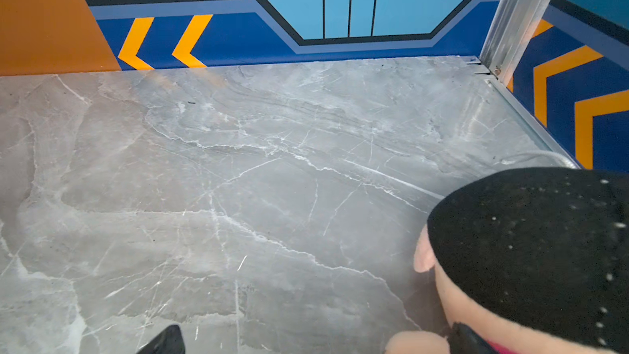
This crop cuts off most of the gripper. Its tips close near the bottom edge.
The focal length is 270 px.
Operator: what move, relative to the hand itself, reaches the plush doll at 564,263
Tell me briefly.
Robot: You'd move 3.7 in right, 0.7 in up and 0.6 in forward.
